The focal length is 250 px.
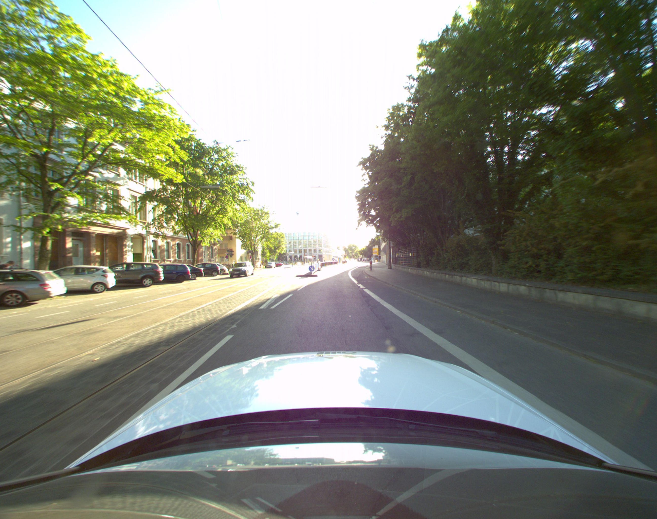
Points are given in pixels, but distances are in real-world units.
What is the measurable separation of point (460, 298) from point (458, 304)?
4.39ft

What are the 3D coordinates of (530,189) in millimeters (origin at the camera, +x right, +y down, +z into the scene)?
(8807, -3021, 10985)

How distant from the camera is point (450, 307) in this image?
782cm

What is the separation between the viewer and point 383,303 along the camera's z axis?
8712mm

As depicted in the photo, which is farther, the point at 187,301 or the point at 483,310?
the point at 187,301

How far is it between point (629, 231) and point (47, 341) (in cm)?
1329

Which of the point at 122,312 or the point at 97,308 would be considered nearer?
the point at 122,312

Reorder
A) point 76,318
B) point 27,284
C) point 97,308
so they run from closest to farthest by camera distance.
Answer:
point 76,318, point 97,308, point 27,284

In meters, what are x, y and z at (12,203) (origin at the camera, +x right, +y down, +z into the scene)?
(-18.68, -3.16, 14.33)

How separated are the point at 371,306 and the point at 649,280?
6658 mm

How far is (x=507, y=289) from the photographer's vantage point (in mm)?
9262

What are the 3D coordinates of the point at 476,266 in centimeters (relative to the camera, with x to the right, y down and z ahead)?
(747, 43, 1279)

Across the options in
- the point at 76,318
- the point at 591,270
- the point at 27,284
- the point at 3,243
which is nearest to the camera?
the point at 591,270

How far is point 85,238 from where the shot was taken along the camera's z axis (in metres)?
19.0

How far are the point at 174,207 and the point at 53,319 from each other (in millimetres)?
18214

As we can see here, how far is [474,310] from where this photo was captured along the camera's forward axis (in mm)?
7014

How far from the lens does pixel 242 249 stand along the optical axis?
188ft

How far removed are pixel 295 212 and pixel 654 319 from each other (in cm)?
1957

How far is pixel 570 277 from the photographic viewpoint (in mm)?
7099

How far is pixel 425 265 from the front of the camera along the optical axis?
2106cm

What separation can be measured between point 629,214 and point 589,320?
2.79 m

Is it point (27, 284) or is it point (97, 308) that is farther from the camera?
point (27, 284)

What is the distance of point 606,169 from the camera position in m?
4.91
